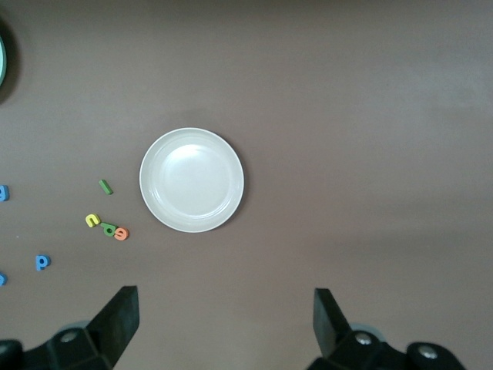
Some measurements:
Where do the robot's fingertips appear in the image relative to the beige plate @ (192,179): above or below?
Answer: The robot's fingertips appear below the beige plate @ (192,179) in the image.
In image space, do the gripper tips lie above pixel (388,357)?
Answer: Yes.
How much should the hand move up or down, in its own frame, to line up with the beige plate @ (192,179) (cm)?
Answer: Offset is 2.5cm up.
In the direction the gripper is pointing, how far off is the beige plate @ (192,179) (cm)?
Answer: Something like 42.4cm.
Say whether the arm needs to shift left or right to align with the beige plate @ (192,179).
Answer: left
